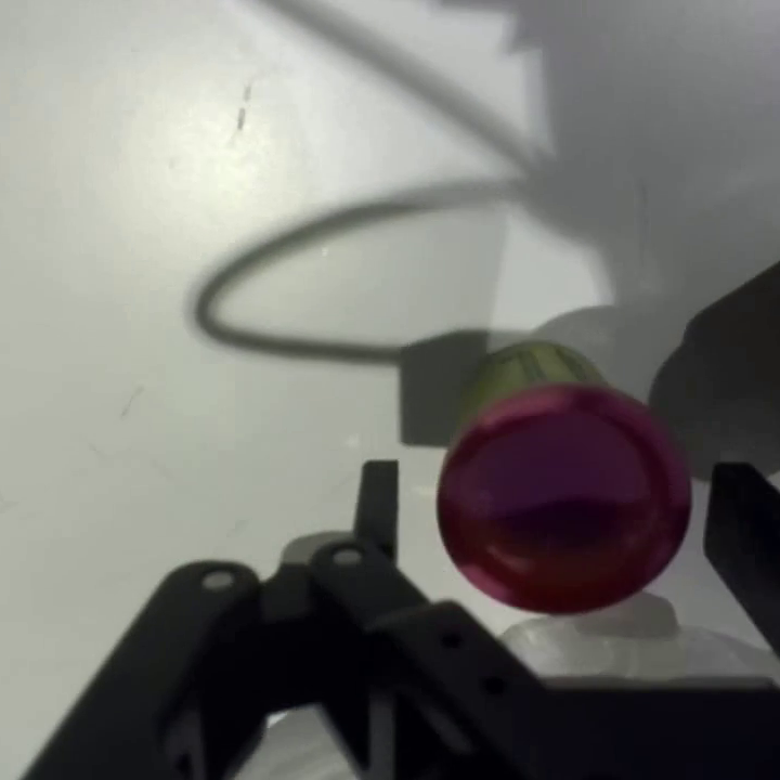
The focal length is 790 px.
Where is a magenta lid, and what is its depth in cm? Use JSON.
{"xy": [564, 489], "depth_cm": 16.3}
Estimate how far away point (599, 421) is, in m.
0.156
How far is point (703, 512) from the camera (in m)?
0.218
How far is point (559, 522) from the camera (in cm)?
16.5
